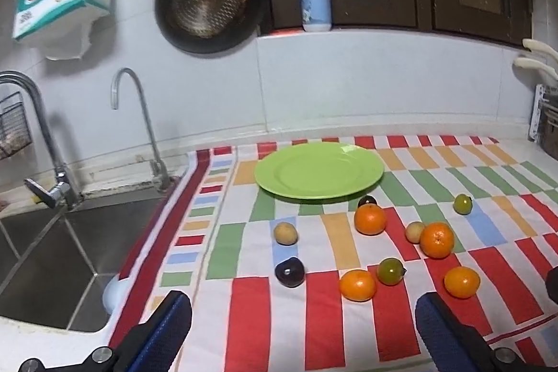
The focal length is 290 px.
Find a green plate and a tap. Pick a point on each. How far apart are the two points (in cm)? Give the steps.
Green plate: pixel (307, 169), depth ≈ 51.4 cm
Tap: pixel (65, 189), depth ≈ 51.0 cm
Gap across the image ≈ 55.1 cm
Depth gap = 51.4 − 51.0 = 0.4 cm
Straight-line distance = √(gap across the image² + depth gap²) = √(55.1² + 0.4²) = 55.1 cm
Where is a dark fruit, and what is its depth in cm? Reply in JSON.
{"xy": [291, 273], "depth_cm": 28.9}
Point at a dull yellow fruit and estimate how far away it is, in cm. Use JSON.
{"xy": [414, 230], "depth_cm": 32.8}
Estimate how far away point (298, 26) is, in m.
0.546
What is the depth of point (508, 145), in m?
0.580
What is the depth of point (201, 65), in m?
0.518
